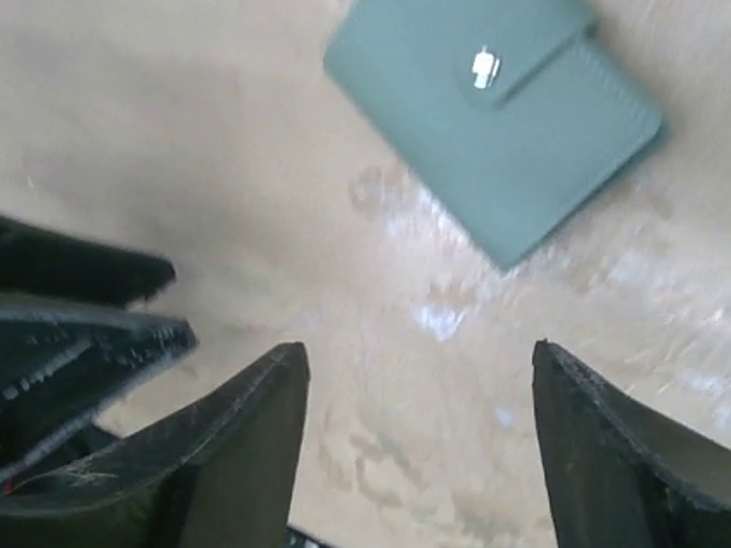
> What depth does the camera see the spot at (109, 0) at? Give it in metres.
approximately 0.326 meters
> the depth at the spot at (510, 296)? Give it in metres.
approximately 0.255 meters
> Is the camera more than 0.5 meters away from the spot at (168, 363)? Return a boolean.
false
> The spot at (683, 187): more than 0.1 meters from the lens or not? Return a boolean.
true
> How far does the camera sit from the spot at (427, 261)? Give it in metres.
approximately 0.271 meters
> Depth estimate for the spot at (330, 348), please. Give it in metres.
approximately 0.311 meters
